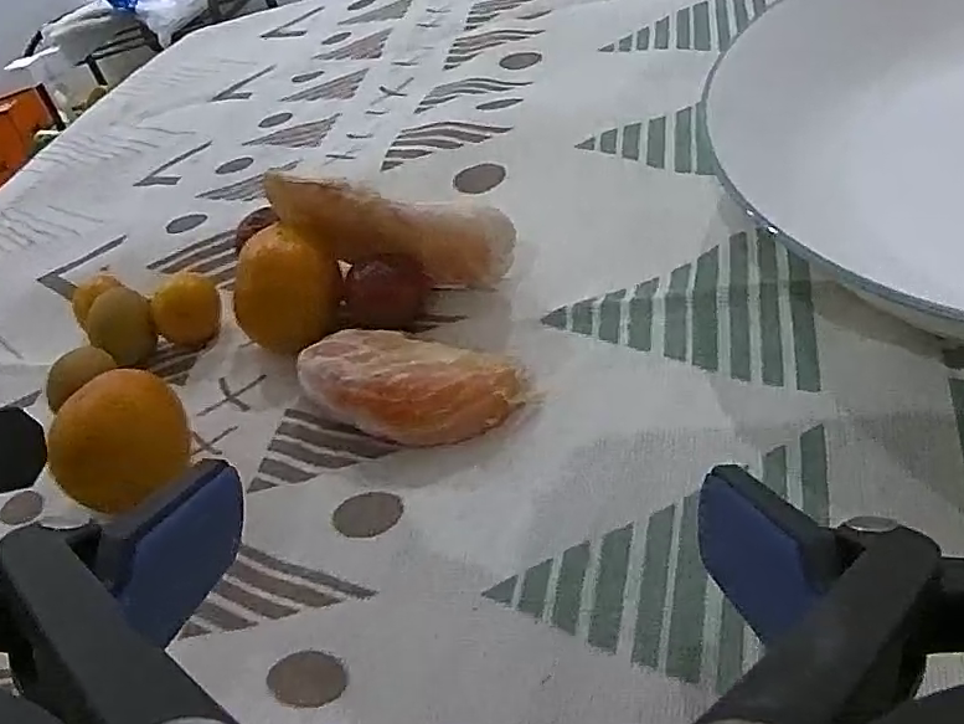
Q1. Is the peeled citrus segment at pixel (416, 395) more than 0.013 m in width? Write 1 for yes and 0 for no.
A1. 1

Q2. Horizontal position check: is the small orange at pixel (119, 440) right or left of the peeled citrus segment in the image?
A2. left

